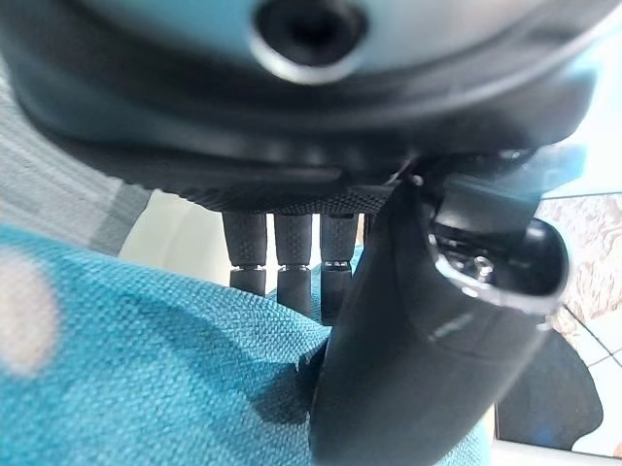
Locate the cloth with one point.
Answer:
(176, 378)

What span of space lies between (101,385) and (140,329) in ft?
0.043

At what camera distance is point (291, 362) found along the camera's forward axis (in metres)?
0.088

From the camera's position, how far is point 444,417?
67 mm

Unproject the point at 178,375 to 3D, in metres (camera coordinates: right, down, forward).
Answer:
(-0.036, 0.032, 0.072)

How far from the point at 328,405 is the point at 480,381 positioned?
4.1cm

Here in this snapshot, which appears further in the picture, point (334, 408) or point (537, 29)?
point (334, 408)

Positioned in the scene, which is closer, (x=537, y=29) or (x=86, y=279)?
(x=537, y=29)

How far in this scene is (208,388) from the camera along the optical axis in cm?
7.5

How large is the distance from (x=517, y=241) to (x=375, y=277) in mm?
31

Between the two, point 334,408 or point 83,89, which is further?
point 334,408

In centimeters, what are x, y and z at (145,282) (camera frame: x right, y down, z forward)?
(-4.6, 1.0, 7.5)

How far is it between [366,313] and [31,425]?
0.070 m

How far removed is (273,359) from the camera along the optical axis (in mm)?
86

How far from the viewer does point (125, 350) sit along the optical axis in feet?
0.223

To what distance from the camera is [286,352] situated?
88 mm

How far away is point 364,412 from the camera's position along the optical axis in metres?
0.073

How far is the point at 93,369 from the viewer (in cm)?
6.4
